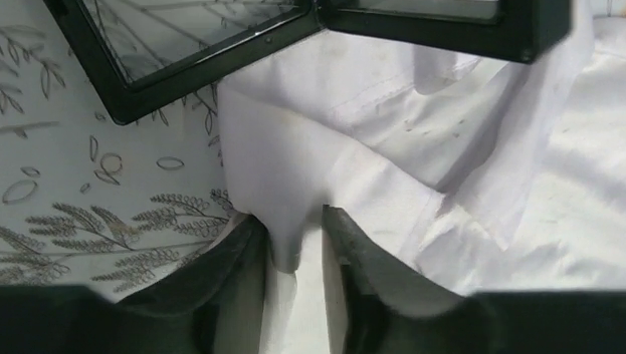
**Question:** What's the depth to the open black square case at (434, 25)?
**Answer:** About 8.2 cm.

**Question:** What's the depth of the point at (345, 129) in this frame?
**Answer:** About 15.2 cm.

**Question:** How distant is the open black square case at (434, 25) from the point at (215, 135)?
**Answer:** About 7.5 cm.

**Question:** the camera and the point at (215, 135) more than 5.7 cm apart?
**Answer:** Yes.

